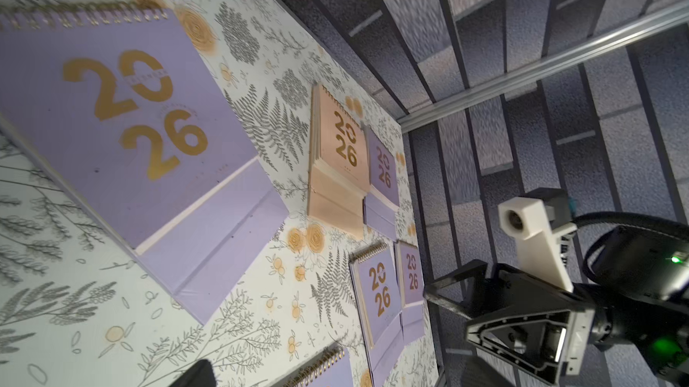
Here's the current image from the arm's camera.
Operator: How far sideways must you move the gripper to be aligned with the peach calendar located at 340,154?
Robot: right: 0.8 cm
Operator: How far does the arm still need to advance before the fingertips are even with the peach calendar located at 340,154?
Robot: around 37.0 cm
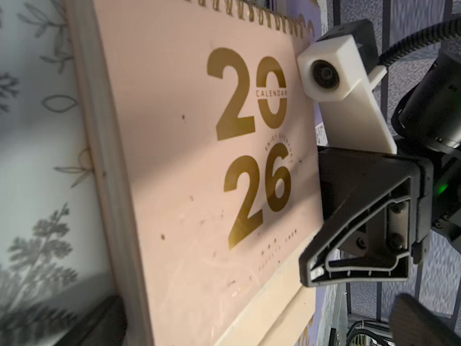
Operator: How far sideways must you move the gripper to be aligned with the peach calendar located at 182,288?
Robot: left: 2.6 cm
